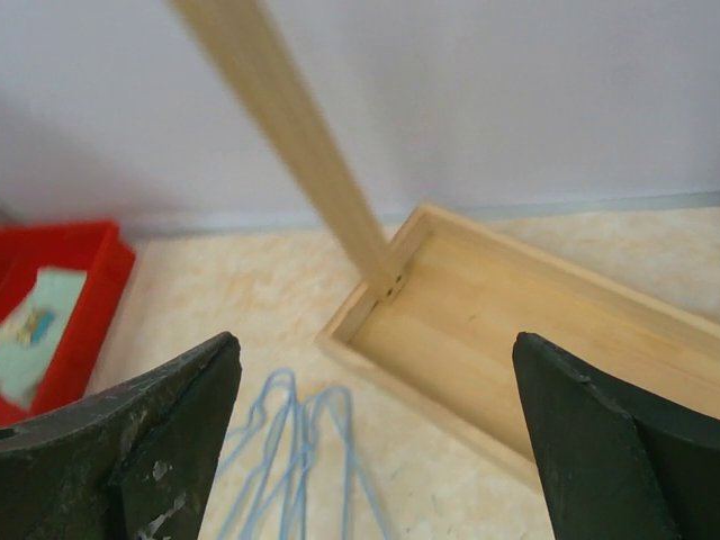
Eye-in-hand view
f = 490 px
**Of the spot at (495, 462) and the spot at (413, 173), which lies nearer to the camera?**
The spot at (495, 462).

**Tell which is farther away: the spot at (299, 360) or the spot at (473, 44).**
The spot at (299, 360).

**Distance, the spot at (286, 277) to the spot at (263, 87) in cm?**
Around 41 cm.

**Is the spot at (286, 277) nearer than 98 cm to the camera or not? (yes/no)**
Yes.

